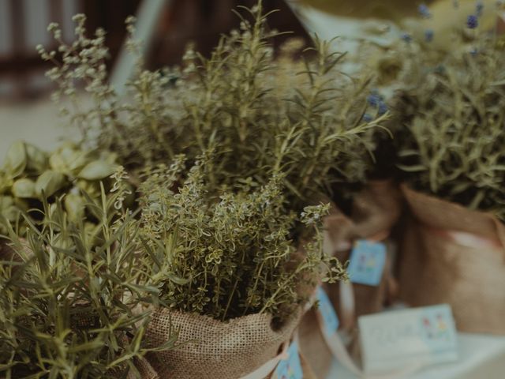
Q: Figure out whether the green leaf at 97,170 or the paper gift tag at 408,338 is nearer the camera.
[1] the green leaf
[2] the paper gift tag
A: 1
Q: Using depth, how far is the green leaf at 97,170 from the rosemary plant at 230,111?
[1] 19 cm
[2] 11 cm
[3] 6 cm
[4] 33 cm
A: 2
